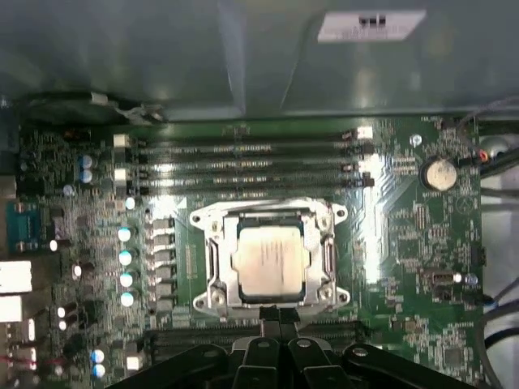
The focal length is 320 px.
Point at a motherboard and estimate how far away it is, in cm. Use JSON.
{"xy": [163, 231], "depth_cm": 21.1}
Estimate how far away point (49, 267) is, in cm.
20.0
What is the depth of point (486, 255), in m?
0.231
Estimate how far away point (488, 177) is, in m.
0.231
